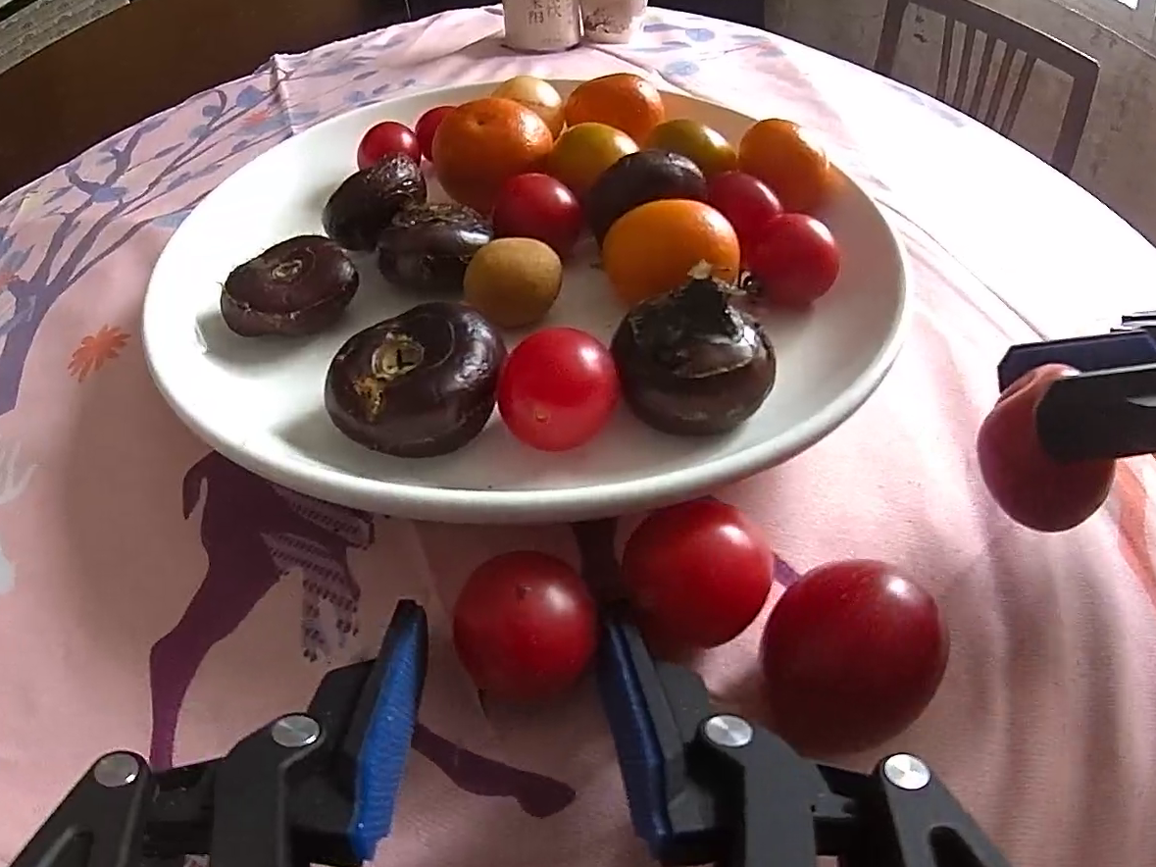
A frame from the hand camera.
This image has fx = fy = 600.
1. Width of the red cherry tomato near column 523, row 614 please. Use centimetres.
3 centimetres, roughly.
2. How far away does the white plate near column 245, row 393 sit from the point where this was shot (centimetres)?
16 centimetres, roughly.
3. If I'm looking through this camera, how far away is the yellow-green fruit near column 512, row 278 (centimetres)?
16 centimetres, roughly.
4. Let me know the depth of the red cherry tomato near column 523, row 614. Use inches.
Its depth is about 4 inches.
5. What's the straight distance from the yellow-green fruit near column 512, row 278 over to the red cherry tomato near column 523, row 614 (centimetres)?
The distance is about 10 centimetres.
